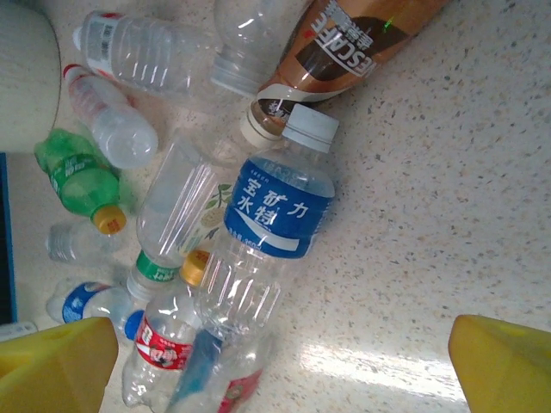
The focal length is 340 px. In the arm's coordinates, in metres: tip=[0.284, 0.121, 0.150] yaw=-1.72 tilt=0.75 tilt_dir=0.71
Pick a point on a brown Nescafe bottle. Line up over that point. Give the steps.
Brown Nescafe bottle: at (344, 47)
Going straight down, the gripper lands at: (413, 265)
Gap right in the image: about -0.020 m
Gap up in the image: about 0.120 m
Image right, in the arm's axes = (cos(yaw), sin(yaw)) = (cos(-1.72), sin(-1.72)) = (-0.149, -0.989)
Image up, in the arm's axes = (-sin(yaw), cos(yaw)) = (0.989, -0.149)
Move = gap right * image right + gap up * image up = -0.020 * (-0.149, -0.989) + 0.120 * (0.989, -0.149) = (0.122, 0.002) m
Target = tip + move = (0.284, 0.121) + (0.122, 0.002) = (0.406, 0.123) m
Length of the move = sqrt(0.122^2 + 0.002^2) = 0.122 m
Already lined up (within 0.02 m)? 0.122 >= 0.02, so no
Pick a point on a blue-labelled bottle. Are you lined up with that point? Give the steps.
Blue-labelled bottle: at (277, 215)
Going straight down, the gripper lands at: (413, 265)
Gap right in the image: about -0.060 m
Gap up in the image: about 0.032 m
Image right, in the arm's axes = (cos(yaw), sin(yaw)) = (cos(-1.72), sin(-1.72)) = (-0.149, -0.989)
Image up, in the arm's axes = (-sin(yaw), cos(yaw)) = (0.989, -0.149)
Move = gap right * image right + gap up * image up = -0.060 * (-0.149, -0.989) + 0.032 * (0.989, -0.149) = (0.041, 0.055) m
Target = tip + move = (0.284, 0.121) + (0.041, 0.055) = (0.325, 0.176) m
Length of the move = sqrt(0.041^2 + 0.055^2) = 0.069 m
Lined up (within 0.02 m)? 0.069 >= 0.02, so no
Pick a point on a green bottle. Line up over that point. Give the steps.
Green bottle: at (79, 181)
Going straight down, the gripper lands at: (413, 265)
Gap right in the image: about -0.325 m
Gap up in the image: about 0.070 m
Image right, in the arm's axes = (cos(yaw), sin(yaw)) = (cos(-1.72), sin(-1.72)) = (-0.149, -0.989)
Image up, in the arm's axes = (-sin(yaw), cos(yaw)) = (0.989, -0.149)
Move = gap right * image right + gap up * image up = -0.325 * (-0.149, -0.989) + 0.070 * (0.989, -0.149) = (0.118, 0.311) m
Target = tip + move = (0.284, 0.121) + (0.118, 0.311) = (0.402, 0.432) m
Length of the move = sqrt(0.118^2 + 0.311^2) = 0.333 m
Already lined up (within 0.02 m)? 0.333 >= 0.02, so no
